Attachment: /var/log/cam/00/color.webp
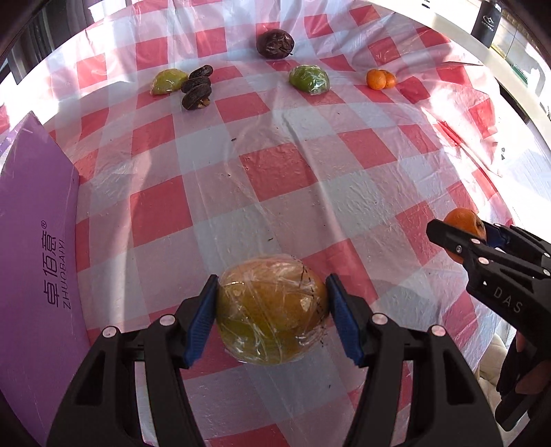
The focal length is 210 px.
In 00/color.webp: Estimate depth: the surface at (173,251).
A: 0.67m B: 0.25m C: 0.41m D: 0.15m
D: 0.15m
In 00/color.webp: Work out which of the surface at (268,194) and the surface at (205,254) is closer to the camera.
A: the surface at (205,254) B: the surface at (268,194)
A: the surface at (205,254)
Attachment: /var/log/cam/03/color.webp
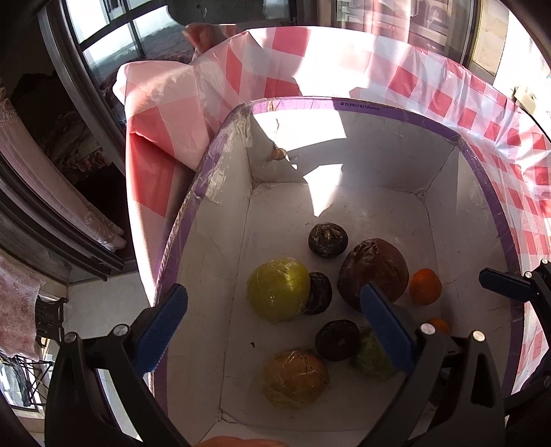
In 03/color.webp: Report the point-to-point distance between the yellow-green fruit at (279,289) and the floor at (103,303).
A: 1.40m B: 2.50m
A: 1.40m
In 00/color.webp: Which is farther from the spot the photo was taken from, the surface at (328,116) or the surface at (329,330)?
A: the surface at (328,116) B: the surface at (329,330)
A: the surface at (328,116)
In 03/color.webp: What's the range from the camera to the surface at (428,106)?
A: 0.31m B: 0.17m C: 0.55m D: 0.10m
A: 0.31m
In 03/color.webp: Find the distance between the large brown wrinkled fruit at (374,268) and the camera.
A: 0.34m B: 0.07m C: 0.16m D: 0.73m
C: 0.16m
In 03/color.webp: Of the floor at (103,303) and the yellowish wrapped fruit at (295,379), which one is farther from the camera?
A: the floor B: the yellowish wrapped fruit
A: the floor
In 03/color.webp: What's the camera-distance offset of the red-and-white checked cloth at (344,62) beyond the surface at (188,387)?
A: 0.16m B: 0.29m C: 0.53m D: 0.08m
A: 0.16m
